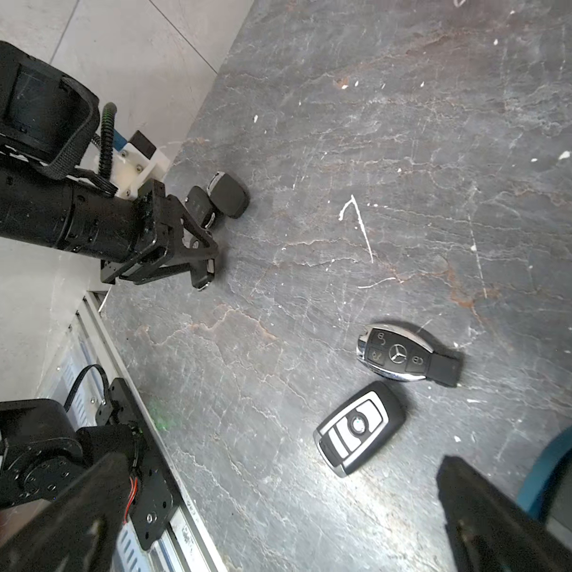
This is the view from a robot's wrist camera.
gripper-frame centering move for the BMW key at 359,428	right: 52 mm / down: 106 mm
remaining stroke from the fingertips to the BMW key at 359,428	106 mm
